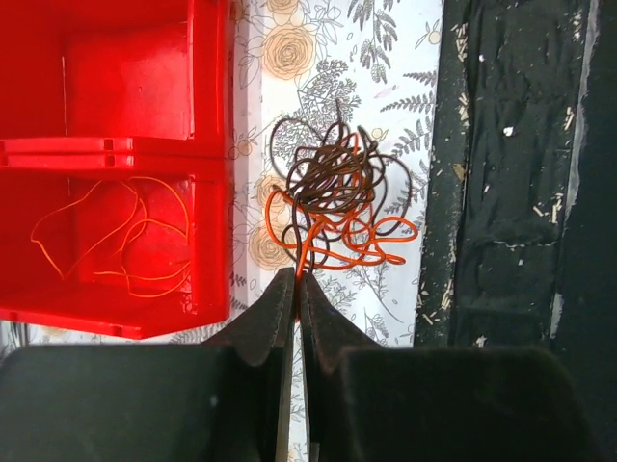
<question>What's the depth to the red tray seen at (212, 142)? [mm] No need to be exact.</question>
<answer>261 millimetres</answer>
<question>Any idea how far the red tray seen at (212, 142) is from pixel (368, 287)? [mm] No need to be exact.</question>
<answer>154 millimetres</answer>
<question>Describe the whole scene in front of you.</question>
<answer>My dark gripper is over a white surface printed with flowers and leaves, with a tangle of brown and orange cords at its tip. To the left are red open-topped compartments, one of which has thin orange strands in it. On the right is a dark surface scattered with small pale scraps.</answer>
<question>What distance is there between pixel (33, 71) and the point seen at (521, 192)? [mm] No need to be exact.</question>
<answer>381 millimetres</answer>
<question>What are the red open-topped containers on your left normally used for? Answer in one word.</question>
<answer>Storage</answer>
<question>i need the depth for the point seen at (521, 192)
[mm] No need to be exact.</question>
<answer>255 millimetres</answer>
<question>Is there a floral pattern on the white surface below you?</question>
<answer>Yes, the white surface is printed with flowers and leaves.</answer>
